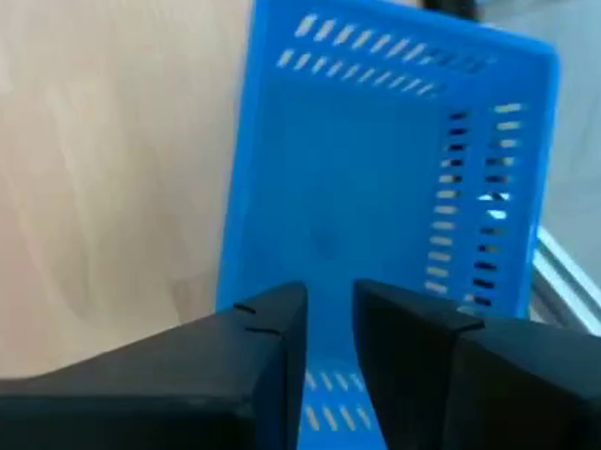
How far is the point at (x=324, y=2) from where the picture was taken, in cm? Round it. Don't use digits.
fifteen centimetres
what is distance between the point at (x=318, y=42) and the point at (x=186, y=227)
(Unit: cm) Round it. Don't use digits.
ten centimetres
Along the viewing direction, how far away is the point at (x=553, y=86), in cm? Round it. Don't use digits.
eighteen centimetres
